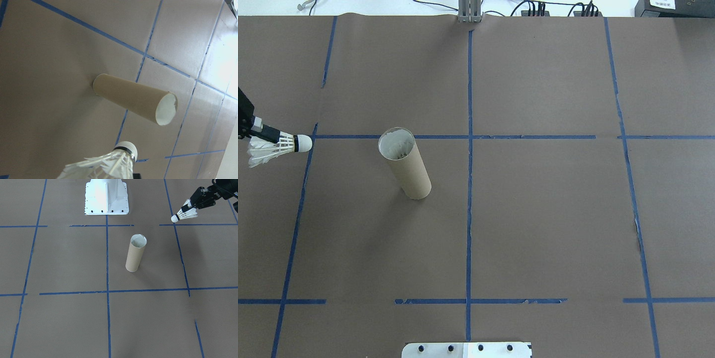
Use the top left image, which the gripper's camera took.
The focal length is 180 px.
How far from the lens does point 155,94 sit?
33.0cm

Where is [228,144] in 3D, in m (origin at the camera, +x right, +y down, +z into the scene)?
(0.840, 0.397, 1.336)

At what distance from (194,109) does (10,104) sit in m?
0.792

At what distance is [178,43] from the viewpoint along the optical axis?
673 mm

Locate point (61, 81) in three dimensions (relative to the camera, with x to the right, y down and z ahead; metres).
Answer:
(-0.142, -0.028, 0.432)

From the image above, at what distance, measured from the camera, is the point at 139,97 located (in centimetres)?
34.8

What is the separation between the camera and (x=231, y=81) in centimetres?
107.2

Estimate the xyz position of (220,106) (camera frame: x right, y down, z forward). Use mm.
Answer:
(623, 84, 1064)

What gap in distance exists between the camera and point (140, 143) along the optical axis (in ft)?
2.230

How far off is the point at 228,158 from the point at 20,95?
1.584 m

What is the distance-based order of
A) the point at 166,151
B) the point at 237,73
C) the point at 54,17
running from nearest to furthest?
the point at 54,17 < the point at 166,151 < the point at 237,73

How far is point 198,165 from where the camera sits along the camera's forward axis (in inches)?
42.18

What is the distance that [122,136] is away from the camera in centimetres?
60.9

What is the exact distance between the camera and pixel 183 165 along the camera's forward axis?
0.945 m

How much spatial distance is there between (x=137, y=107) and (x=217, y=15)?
0.719 metres

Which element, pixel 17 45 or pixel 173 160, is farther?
pixel 173 160

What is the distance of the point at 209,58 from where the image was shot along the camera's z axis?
84.7 centimetres

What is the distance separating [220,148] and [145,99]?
1.184m

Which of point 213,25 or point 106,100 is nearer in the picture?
point 106,100

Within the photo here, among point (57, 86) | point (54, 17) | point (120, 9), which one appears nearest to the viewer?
point (54, 17)

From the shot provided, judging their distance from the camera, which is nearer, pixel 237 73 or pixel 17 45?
pixel 17 45

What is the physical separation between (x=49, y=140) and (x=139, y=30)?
0.409m

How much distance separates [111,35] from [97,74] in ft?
0.376
